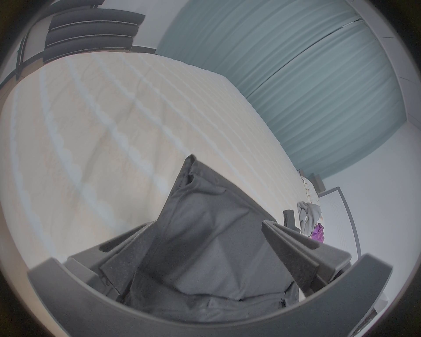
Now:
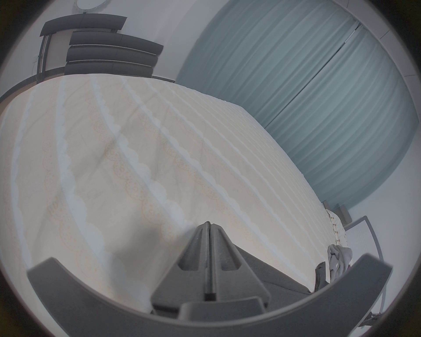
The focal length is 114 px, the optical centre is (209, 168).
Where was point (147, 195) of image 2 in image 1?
[161, 132]
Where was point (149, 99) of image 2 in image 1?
[146, 72]
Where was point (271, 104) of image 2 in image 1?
[254, 76]
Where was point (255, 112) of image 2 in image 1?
[238, 82]
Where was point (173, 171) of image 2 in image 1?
[174, 121]
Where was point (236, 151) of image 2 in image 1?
[215, 113]
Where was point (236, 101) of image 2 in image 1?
[220, 70]
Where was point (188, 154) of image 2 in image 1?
[181, 112]
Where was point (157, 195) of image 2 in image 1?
[167, 132]
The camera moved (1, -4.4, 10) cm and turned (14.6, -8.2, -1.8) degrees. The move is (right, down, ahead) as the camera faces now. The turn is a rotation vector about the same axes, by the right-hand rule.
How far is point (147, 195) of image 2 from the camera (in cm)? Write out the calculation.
In image 1: (161, 132)
Lens distortion: too large to triangulate
Depth by eye: about 11.1 cm
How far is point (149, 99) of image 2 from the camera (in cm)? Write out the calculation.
In image 1: (146, 72)
Lens distortion: too large to triangulate
Depth by eye: about 22.1 cm
